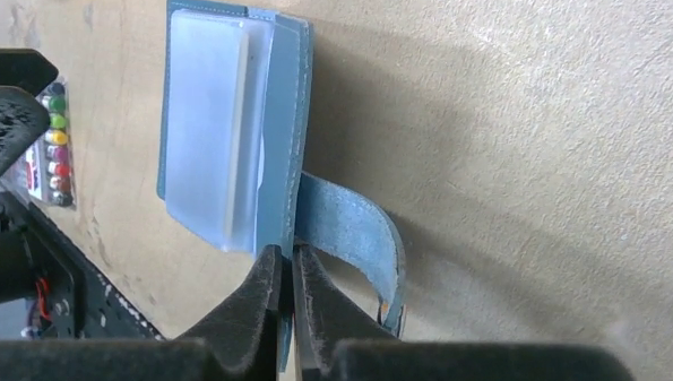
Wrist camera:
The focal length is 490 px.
1. I'd like the distance from the camera to the surface at (640, 57). (Unit: millimeters)
118 mm
2. Say the depth of the surface at (489, 158). (Unit: millimeters)
145 mm
3. How far off is the surface at (404, 81) from whoever took this picture in millimeters?
159 mm
4. How do the surface at (19, 199) and the surface at (72, 241) compare, which is closer to the camera?
the surface at (72, 241)
